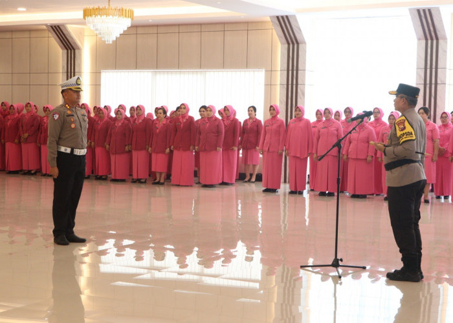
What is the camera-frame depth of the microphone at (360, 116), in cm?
543.8
